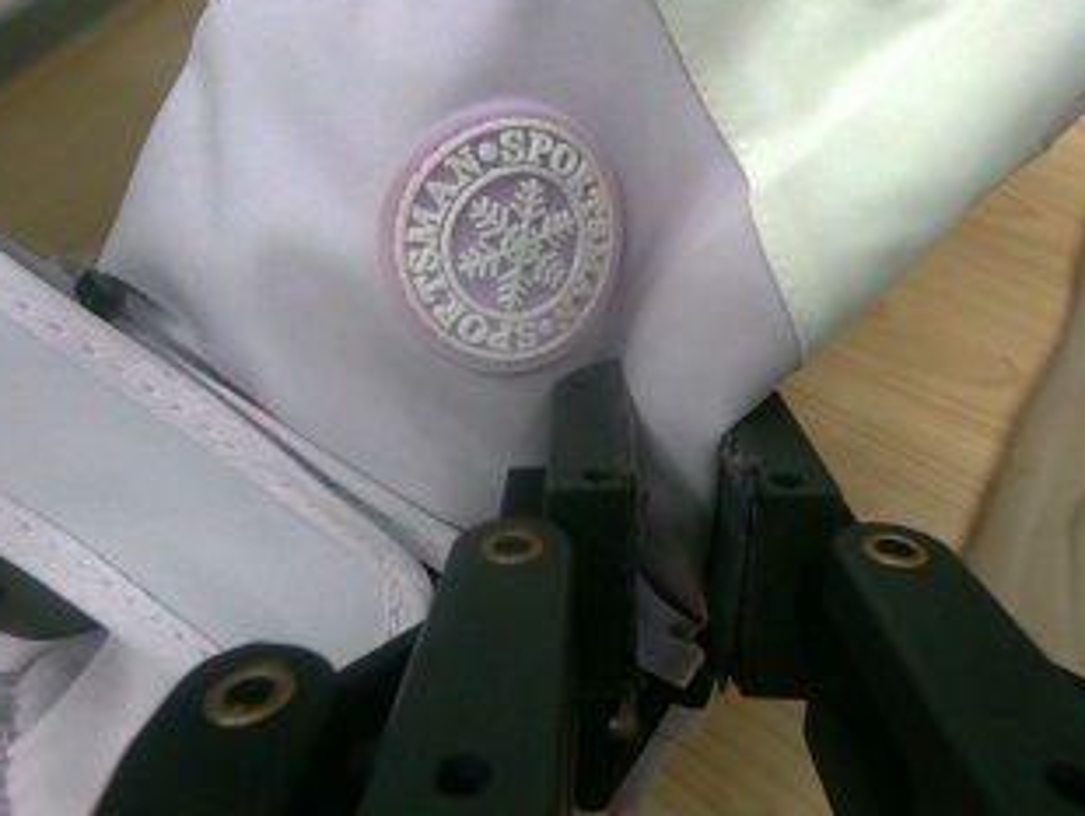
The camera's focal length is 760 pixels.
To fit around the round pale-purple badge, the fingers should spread 2.6cm.
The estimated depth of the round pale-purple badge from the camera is 8.4cm.
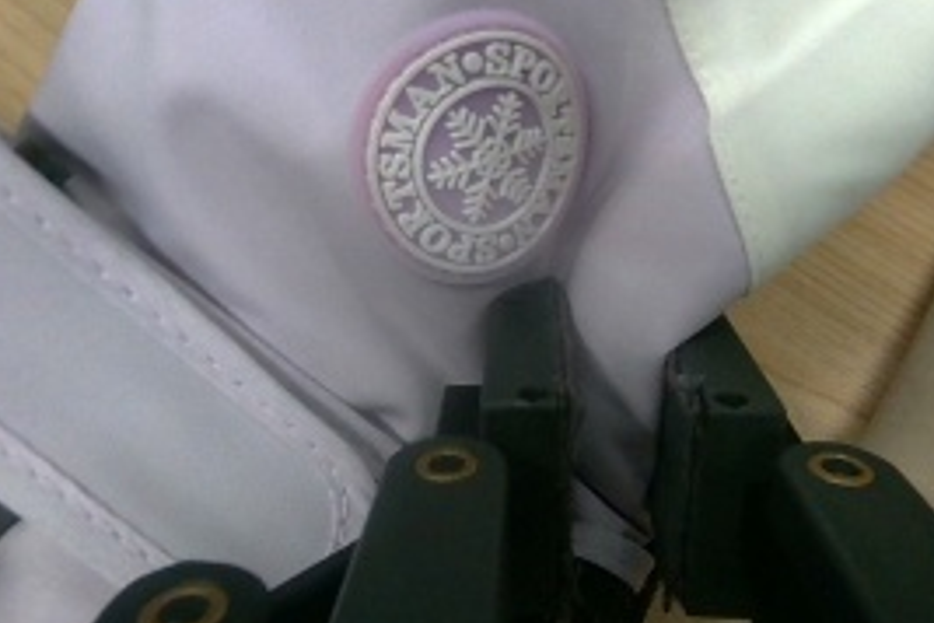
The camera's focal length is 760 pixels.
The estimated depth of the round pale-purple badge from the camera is 8.6cm.
